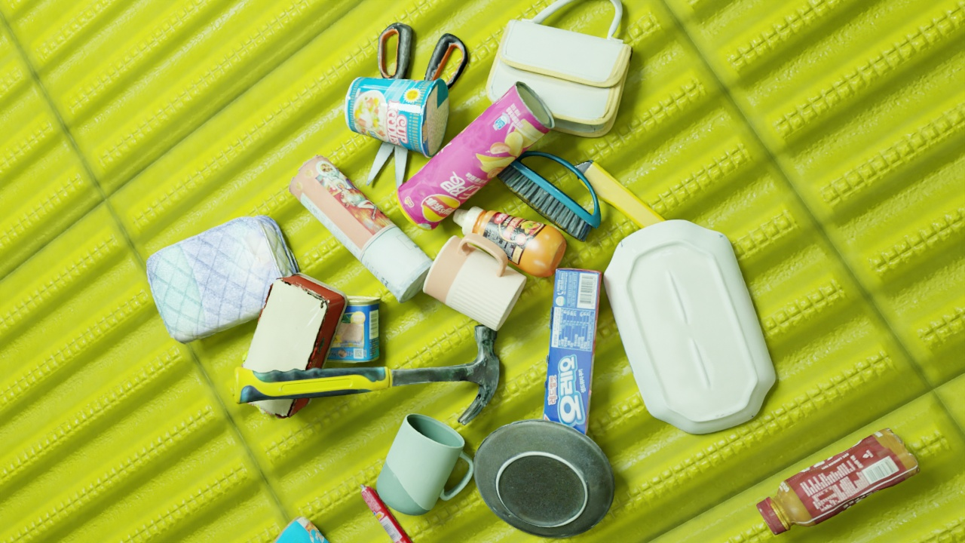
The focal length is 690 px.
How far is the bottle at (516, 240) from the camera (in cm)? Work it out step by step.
Edge pixels: (457, 209), (556, 268)
True span parallel to the image plane: about 14.5 cm
Apparent span = sqrt((556 - 457)^2 + (268 - 209)^2) = 115 px
Distance = focal length * true span / apparent span = 690 * 14.5 / 115 = 87.0 cm
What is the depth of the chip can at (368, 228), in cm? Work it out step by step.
Edge pixels: (301, 165), (422, 287)
True span parallel to the image plane: about 22.4 cm
Apparent span = sqrt((422 - 301)^2 + (287 - 165)^2) = 172 px
Distance = focal length * true span / apparent span = 690 * 22.4 / 172 = 89.9 cm
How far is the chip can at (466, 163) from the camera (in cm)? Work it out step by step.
Edge pixels: (408, 218), (540, 99)
True span parallel to the image plane: about 21.6 cm
Apparent span = sqrt((540 - 408)^2 + (218 - 99)^2) = 178 px
Distance = focal length * true span / apparent span = 690 * 21.6 / 178 = 83.7 cm
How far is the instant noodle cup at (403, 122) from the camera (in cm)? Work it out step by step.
Edge pixels: (345, 115), (448, 115)
True span parallel to the image plane: about 13.0 cm
Apparent span = 448 - 345 = 103 px
Distance = focal length * true span / apparent span = 690 * 13.0 / 103 = 87.1 cm
